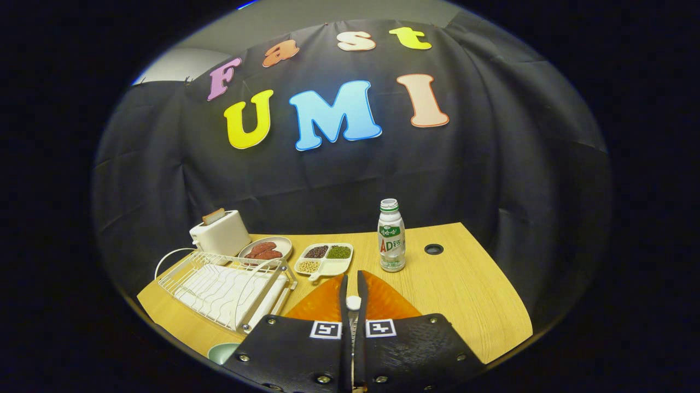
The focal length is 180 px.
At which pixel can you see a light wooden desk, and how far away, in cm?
(471, 295), 26.1 cm

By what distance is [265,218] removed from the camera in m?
0.785

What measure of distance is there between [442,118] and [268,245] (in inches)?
34.19

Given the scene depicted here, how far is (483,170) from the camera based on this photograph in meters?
0.599

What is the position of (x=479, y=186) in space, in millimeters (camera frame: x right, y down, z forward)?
(540, -86, 635)

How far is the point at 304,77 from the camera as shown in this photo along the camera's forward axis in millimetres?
572

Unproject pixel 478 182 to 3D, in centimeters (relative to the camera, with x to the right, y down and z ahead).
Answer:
(52.8, -10.4, 63.1)

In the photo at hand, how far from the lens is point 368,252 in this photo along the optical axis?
511 millimetres

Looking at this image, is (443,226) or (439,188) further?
(439,188)

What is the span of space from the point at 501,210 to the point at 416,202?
39.1 centimetres

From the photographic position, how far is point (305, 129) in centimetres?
65.2

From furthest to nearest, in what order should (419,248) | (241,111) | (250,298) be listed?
(241,111)
(419,248)
(250,298)

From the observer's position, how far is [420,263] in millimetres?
418

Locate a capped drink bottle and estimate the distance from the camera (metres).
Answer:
[391,236], 0.364 metres

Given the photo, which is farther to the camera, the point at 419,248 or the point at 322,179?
the point at 322,179

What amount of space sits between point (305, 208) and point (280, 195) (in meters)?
0.131

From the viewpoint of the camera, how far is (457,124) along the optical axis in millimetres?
570

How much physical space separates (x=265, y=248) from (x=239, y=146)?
565 millimetres

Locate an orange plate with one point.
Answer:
(383, 303)

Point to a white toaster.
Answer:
[220, 233]

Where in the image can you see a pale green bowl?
[221, 352]

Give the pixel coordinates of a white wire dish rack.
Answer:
[223,290]

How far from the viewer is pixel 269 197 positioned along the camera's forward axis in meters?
0.754
